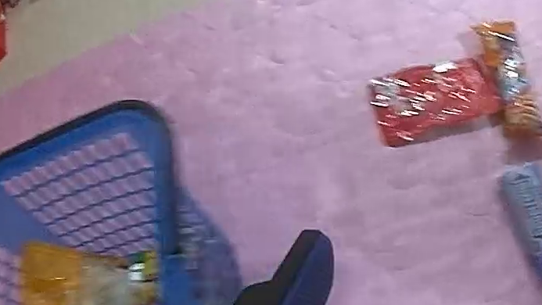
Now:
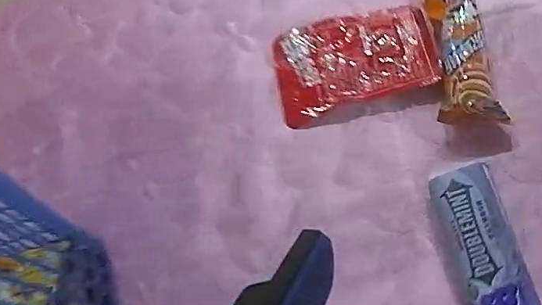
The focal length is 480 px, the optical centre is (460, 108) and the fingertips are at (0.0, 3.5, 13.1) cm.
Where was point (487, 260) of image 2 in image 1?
out of view
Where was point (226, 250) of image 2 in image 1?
[342, 238]
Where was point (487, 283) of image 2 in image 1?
out of view
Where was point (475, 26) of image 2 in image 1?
[523, 70]
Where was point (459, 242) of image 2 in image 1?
[524, 213]
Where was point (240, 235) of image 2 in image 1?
[355, 225]
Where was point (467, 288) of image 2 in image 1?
[531, 244]
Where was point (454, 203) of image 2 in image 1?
[518, 188]
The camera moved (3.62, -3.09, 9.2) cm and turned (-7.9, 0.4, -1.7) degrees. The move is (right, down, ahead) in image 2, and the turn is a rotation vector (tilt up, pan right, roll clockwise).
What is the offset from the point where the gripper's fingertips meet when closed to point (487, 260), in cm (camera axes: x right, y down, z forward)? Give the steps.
Same point in image 1: out of view, so can't triangulate
Depth ≈ 19.4 cm
Right of the camera ≈ 1.1 cm
Down from the camera ≈ 6.3 cm
From the fingertips = (right, down, depth) - fingertips = (1.1, 6.3, 19.4) - (0.0, 3.5, 13.1) = (1.1, 2.8, 6.3) cm
Is that point where the fingertips would close? no
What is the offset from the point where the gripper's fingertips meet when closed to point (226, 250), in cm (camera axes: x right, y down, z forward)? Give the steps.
Same point in image 1: (342, 238)
Lens distortion: too large to triangulate
Depth ≈ 20.7 cm
Right of the camera ≈ -11.5 cm
Down from the camera ≈ 6.9 cm
From the fingertips = (right, down, depth) - fingertips = (-11.5, 6.9, 20.7) - (0.0, 3.5, 13.1) = (-11.5, 3.4, 7.6) cm
Is that point where the fingertips would close? no
